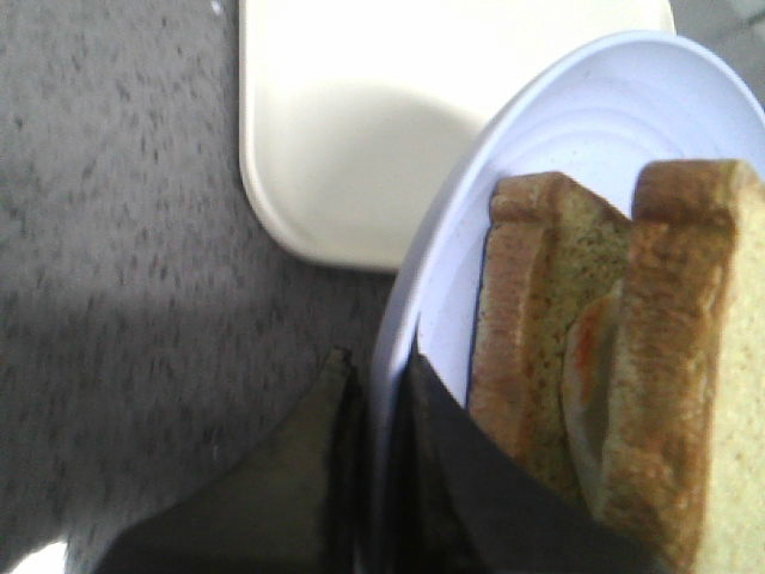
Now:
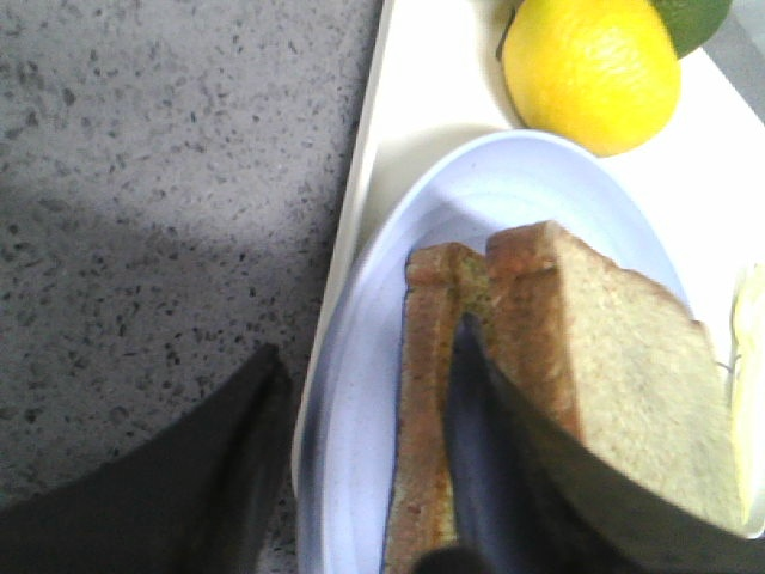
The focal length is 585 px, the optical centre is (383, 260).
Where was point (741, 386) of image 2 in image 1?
hidden
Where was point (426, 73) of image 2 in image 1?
out of view
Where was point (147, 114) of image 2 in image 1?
out of view
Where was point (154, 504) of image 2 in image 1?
on the gripper
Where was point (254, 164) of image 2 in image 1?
out of view
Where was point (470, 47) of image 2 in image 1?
out of view
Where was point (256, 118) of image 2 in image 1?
out of view
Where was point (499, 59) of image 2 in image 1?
out of view
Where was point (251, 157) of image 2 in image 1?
out of view
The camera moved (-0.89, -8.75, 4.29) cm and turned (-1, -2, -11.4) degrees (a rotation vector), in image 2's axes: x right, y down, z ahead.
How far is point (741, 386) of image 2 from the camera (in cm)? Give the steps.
In image 1: hidden, so can't triangulate
Depth ≈ 37.4 cm
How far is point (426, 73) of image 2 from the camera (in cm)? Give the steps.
In image 1: out of view, so can't triangulate
Depth ≈ 20.7 cm
